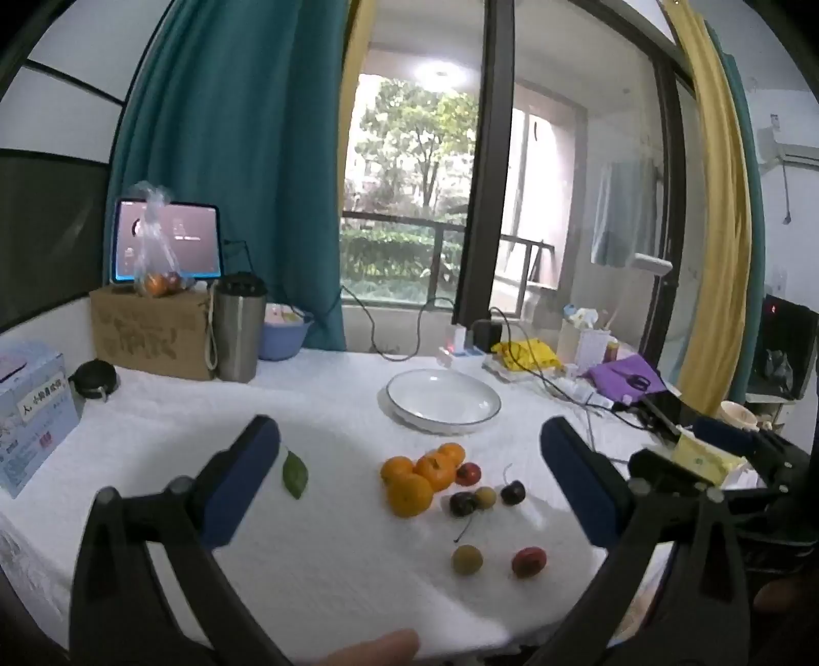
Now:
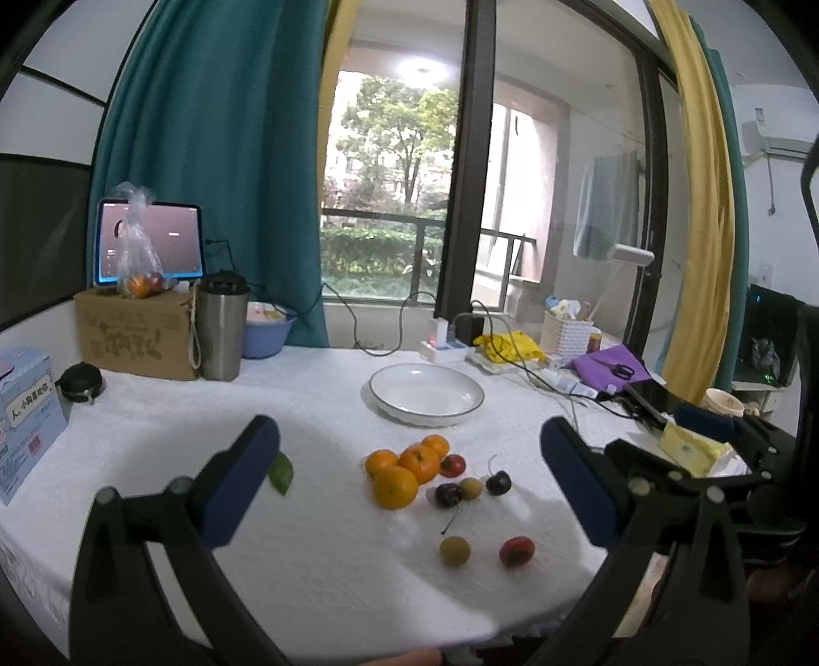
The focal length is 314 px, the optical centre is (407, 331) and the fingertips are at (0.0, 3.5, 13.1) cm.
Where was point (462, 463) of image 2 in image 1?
[477, 472]
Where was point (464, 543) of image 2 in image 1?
[476, 552]
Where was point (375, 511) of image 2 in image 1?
[388, 518]
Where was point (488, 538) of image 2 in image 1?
[501, 548]
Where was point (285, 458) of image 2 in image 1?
[299, 461]
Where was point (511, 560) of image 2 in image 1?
[523, 570]
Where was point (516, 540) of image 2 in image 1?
[528, 550]
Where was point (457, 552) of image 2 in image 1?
[470, 561]
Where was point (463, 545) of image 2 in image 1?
[476, 554]
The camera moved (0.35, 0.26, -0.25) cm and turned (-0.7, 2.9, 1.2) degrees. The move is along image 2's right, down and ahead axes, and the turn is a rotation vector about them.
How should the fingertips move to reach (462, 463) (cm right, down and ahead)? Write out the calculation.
In image 1: (477, 472)
Lens distortion: small
Corrected for the turn = (477, 472) rotated by (0.7, -2.9, -1.2) degrees = (463, 465)
Shift in y = 465 - 463 = 2 px, too small to triangulate
Depth ~ 32.2 cm
Right of the camera ~ 6.1 cm
Down from the camera ~ 14.6 cm
Offset = (right, down, depth) - fingertips = (6.1, 14.6, 32.2) - (0.0, 3.5, 13.1) = (6.1, 11.1, 19.1) cm
Between the fingers? no
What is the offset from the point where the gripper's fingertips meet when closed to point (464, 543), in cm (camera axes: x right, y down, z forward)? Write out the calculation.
In image 1: (476, 552)
Lens distortion: too large to triangulate
Depth ~ 21.2 cm
Right of the camera ~ 4.7 cm
Down from the camera ~ 17.4 cm
Offset = (right, down, depth) - fingertips = (4.7, 17.4, 21.2) - (0.0, 3.5, 13.1) = (4.7, 13.9, 8.1) cm
Between the fingers? no
